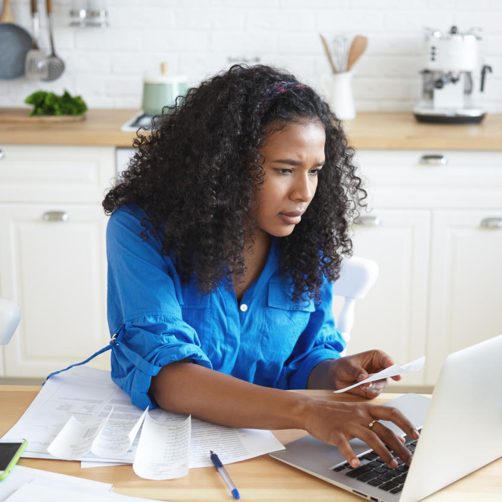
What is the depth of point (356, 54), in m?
2.816
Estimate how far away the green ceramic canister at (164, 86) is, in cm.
269.5
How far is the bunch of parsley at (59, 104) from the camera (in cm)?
272.7
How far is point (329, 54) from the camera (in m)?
2.812
